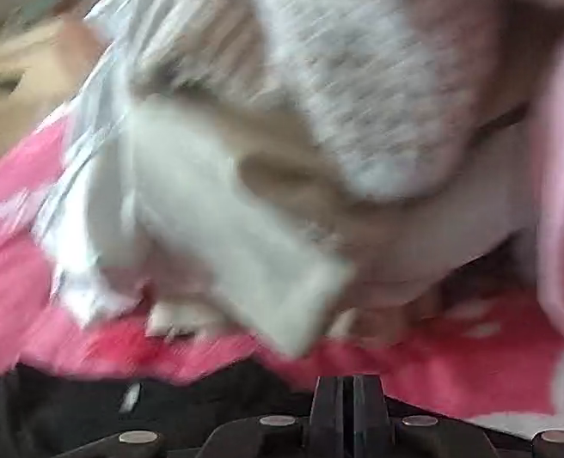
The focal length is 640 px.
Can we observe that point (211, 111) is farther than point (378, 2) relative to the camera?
Yes

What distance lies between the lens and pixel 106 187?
36.4 cm

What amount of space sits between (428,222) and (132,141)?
0.525ft

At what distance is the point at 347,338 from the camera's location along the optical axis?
0.34 meters

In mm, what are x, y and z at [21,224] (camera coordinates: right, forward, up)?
(-261, 607, 5)

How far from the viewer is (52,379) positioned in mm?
416

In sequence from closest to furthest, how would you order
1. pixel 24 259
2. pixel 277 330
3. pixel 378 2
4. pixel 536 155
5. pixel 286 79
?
pixel 378 2 → pixel 536 155 → pixel 286 79 → pixel 277 330 → pixel 24 259

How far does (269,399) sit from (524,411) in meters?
0.13

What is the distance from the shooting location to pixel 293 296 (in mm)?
307

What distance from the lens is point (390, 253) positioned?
284 mm

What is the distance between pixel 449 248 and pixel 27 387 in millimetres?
304

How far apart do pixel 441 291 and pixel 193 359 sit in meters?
0.16

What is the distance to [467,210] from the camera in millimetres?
268

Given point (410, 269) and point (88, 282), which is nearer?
point (410, 269)

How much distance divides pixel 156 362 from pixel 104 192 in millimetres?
112

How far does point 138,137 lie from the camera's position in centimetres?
32.7

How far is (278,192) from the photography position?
27.8 centimetres

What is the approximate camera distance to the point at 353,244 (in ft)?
0.91

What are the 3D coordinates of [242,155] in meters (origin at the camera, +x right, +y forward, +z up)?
(-0.018, 0.277, 0.032)

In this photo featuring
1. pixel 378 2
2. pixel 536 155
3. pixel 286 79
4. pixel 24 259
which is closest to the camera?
pixel 378 2

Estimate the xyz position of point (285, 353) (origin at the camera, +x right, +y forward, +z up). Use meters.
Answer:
(0.001, 0.334, -0.066)

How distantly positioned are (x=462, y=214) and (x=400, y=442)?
0.19m

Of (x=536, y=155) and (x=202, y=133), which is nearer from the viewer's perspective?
(x=536, y=155)
